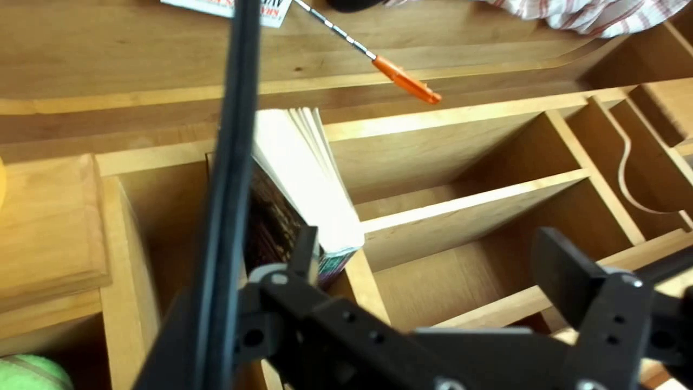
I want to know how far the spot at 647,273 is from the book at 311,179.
The distance is about 29.6 centimetres.

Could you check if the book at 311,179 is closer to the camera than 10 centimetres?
No

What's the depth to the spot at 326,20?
38.0 centimetres from the camera.

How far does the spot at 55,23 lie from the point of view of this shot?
31.8 centimetres or so.

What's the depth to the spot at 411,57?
I'd say 51.0 centimetres.

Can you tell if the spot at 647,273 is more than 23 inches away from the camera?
No

